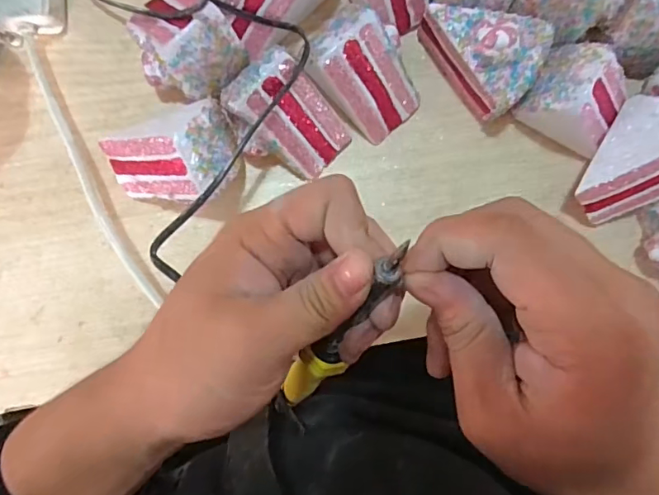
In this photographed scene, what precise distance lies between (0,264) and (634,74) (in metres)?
0.51

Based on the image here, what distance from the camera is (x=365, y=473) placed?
311mm

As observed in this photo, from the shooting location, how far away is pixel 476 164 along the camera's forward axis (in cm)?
41.3

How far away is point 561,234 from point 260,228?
113mm

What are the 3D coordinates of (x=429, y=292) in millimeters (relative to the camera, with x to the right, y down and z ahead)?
(37, 17, 195)

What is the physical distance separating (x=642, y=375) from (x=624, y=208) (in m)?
0.27

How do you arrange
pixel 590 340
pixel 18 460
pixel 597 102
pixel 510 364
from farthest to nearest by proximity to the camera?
1. pixel 597 102
2. pixel 18 460
3. pixel 510 364
4. pixel 590 340

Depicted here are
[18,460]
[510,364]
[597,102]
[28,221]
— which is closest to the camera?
[510,364]

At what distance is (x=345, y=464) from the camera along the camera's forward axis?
31.9cm

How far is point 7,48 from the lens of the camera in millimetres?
394

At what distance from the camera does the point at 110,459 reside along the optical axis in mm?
214

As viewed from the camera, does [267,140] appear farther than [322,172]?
No

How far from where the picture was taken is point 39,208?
395 millimetres

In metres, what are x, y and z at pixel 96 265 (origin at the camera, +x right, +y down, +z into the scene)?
(-0.177, 0.014, 0.399)

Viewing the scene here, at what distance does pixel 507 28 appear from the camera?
0.34 metres

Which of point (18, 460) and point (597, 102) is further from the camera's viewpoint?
point (597, 102)

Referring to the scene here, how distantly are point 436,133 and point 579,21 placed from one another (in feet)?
0.41

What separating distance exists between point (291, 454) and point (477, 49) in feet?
0.95

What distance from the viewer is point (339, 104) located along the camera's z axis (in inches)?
14.61

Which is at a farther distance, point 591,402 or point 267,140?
point 267,140

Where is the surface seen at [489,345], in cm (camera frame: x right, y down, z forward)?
(5.9, 3.6, 19.1)

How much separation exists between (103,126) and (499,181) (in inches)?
12.18

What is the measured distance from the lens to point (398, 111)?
1.295 ft
